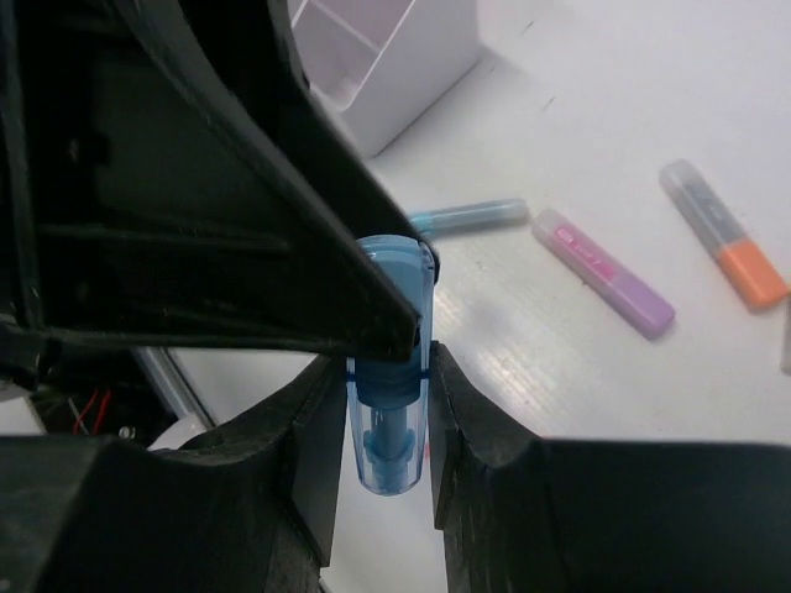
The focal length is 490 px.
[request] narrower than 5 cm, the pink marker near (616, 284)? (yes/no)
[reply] Yes.
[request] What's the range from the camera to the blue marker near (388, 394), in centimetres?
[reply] 13.6 cm.
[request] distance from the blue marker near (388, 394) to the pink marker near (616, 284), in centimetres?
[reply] 24.7 cm.
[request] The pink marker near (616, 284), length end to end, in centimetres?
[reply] 11.8 cm.
